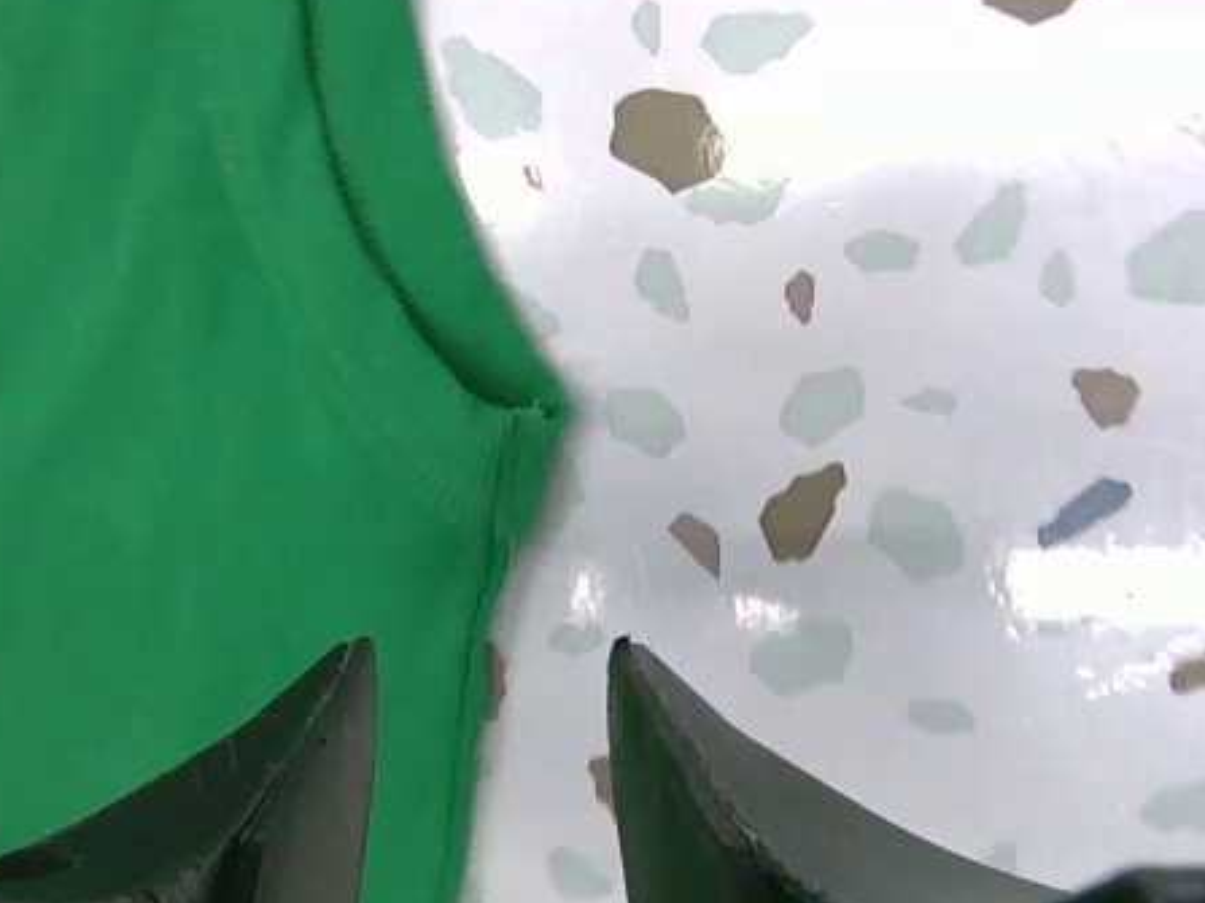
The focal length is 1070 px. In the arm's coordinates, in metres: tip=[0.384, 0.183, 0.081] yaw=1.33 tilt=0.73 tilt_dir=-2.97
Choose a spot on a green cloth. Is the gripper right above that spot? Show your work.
Green cloth: at (90, 376)
Where the gripper would land: (605, 564)
Gap right in the picture: about -0.113 m
Gap up in the picture: about 0.035 m
Picture right, in the arm's axes = (cos(yaw), sin(yaw)) = (cos(1.33), sin(1.33)) = (0.238, 0.971)
Picture up, in the arm's axes = (-sin(yaw), cos(yaw)) = (-0.971, 0.238)
Move = gap right * picture right + gap up * picture up = -0.113 * (0.238, 0.971) + 0.035 * (-0.971, 0.238) = (-0.061, -0.101) m
Target = tip + move = (0.384, 0.183) + (-0.061, -0.101) = (0.323, 0.082) m
Length of the move = sqrt((-0.061)^2 + (-0.101)^2) = 0.118 m
Lined up (within 0.02 m)? 0.118 >= 0.02, so no
